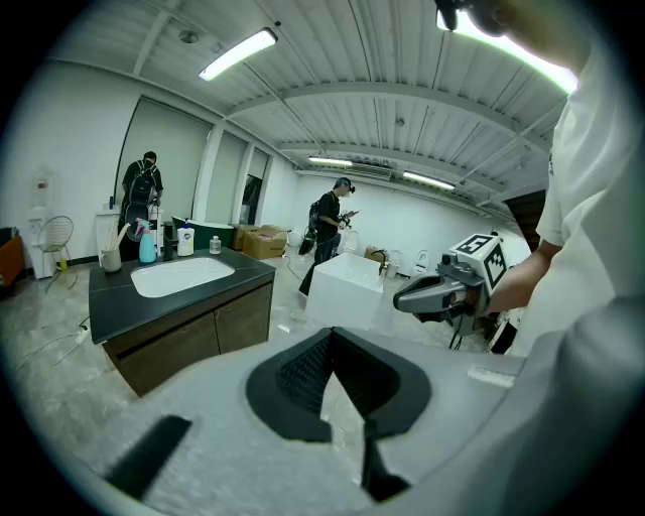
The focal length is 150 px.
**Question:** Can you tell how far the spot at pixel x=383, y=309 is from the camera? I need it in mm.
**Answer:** 2167 mm

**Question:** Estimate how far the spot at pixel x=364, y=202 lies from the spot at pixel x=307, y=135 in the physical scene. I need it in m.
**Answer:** 2.457 m

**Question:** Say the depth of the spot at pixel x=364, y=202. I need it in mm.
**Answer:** 4455 mm

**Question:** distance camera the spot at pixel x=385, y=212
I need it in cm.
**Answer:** 428.3 cm

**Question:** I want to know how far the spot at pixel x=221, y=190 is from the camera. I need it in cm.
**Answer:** 291.0 cm

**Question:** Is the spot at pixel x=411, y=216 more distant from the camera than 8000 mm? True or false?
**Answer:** false

